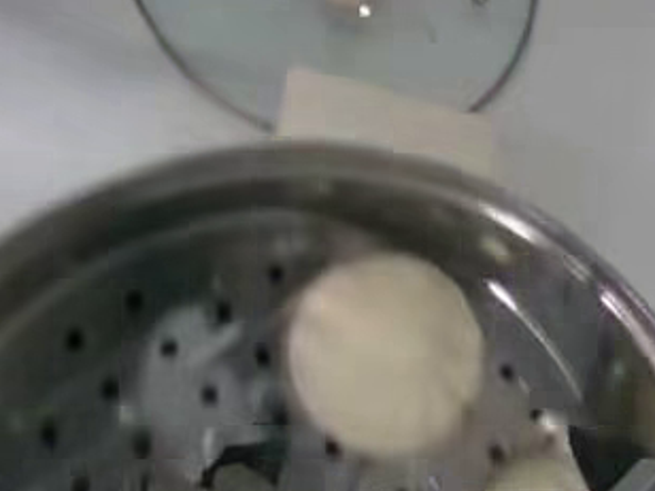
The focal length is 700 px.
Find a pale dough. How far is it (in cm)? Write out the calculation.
Pixel: (385, 336)
Edges: (354, 263), (418, 452)
Apparent size = √((418 - 354)² + (452 - 263)²) = 200 px
Physical size ≈ 7.6 cm
Distance from the camera = focal length · physical size / apparent size = 700 · 7.6 / 200 = 26.6 cm
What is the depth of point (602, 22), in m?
0.52
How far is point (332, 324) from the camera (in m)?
0.26
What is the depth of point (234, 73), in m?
0.44
